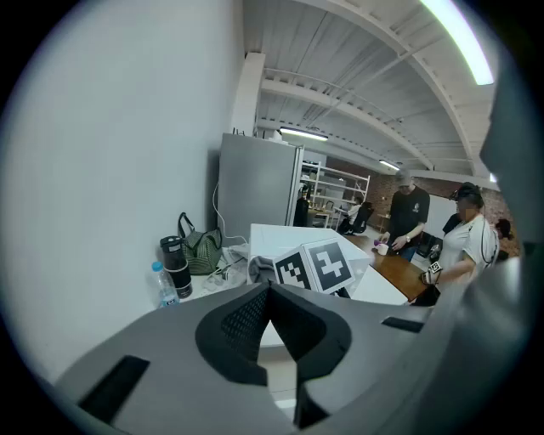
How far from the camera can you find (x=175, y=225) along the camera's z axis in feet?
1.542

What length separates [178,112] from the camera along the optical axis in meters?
0.352

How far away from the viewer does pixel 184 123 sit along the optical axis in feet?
1.336

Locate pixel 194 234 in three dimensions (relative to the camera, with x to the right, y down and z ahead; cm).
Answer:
(-38.5, 10.4, 57.7)

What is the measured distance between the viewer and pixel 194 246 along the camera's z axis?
1.684ft

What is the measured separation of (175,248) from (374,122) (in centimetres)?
337.6

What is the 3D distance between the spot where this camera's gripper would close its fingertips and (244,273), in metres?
0.522

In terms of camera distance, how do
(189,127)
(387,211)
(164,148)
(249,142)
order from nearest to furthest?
1. (164,148)
2. (189,127)
3. (249,142)
4. (387,211)

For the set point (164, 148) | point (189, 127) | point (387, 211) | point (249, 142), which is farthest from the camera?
point (387, 211)

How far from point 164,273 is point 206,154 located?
2.229 feet

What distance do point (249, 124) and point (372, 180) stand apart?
14.564 feet

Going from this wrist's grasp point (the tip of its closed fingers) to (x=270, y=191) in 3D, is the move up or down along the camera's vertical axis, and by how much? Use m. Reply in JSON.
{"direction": "up", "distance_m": 0.201}

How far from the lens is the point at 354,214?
10.298 feet

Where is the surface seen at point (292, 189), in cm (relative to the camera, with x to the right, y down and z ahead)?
(14.9, -16.7, 89.8)

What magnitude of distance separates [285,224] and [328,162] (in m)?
3.610

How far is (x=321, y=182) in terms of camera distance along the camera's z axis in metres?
3.487

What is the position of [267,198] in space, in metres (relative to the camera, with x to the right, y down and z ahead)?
(-0.031, -0.101, 0.866)

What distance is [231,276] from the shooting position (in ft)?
1.751

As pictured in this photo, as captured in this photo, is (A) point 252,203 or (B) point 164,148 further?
(A) point 252,203

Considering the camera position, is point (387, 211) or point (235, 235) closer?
point (235, 235)

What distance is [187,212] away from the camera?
1.853 feet

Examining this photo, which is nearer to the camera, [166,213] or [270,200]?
[166,213]

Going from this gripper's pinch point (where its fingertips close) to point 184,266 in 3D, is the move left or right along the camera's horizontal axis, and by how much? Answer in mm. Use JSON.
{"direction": "left", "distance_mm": 316}

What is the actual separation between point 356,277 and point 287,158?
800 mm

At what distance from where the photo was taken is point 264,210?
874 mm

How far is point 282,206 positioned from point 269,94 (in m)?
2.333

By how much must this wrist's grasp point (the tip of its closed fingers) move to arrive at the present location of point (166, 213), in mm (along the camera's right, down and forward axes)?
(-406, -51, 294)
